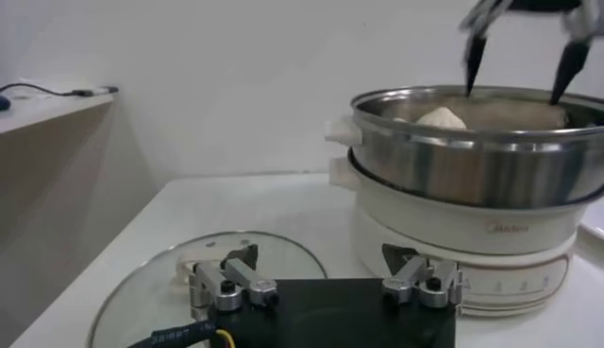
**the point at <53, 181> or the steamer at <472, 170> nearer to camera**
steamer at <472, 170>

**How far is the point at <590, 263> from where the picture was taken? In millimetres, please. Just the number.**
424

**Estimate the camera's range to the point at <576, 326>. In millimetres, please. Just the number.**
337

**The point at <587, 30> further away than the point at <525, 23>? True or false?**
False

